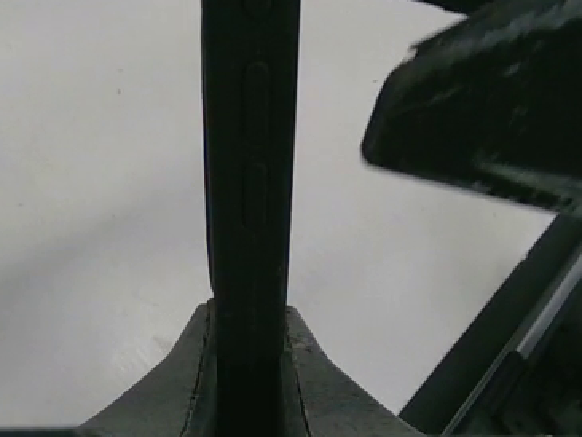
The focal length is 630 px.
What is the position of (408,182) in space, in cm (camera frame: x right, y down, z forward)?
(8.8, -2.7, 47.5)

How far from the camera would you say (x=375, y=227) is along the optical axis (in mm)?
439

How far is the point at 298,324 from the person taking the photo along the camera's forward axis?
128 millimetres

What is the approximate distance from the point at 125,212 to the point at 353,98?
21.5 cm

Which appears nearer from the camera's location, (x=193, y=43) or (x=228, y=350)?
(x=228, y=350)

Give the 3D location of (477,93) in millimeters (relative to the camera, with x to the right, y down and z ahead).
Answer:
(22, -15, 75)

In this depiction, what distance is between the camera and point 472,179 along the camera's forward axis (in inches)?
3.18

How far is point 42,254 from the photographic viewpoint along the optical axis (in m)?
0.31

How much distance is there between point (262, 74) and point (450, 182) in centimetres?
2.8

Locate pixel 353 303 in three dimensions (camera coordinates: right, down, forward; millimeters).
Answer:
(39, 54, 400)

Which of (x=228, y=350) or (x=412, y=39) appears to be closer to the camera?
(x=228, y=350)

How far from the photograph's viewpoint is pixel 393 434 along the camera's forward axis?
0.08 m

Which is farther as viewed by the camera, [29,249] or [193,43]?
[193,43]

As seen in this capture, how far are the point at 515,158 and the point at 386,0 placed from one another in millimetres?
522

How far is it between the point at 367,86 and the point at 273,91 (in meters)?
0.43

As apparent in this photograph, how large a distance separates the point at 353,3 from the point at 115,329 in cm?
35.4

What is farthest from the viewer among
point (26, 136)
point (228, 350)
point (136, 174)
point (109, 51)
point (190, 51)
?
point (190, 51)

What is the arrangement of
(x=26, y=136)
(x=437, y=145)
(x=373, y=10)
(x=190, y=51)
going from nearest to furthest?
(x=437, y=145)
(x=26, y=136)
(x=190, y=51)
(x=373, y=10)

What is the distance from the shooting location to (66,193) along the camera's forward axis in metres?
0.34

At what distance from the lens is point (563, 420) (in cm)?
42.5

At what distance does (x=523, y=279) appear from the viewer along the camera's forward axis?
0.49 metres

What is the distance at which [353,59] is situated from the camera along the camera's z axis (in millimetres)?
505
